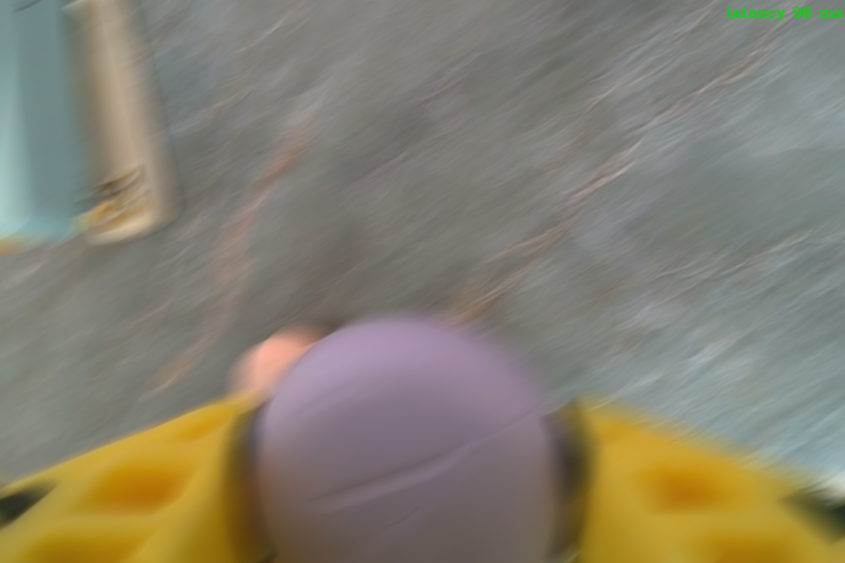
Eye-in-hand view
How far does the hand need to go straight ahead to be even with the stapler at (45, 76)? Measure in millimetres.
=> In the gripper's forward direction, the gap from the tips to the stapler at (45, 76) measures 159 millimetres.
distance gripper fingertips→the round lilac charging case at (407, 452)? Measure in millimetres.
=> The round lilac charging case at (407, 452) lies roughly 21 millimetres from the fingertips.
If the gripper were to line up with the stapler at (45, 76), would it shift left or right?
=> To line up with the stapler at (45, 76), the gripper must shift left.
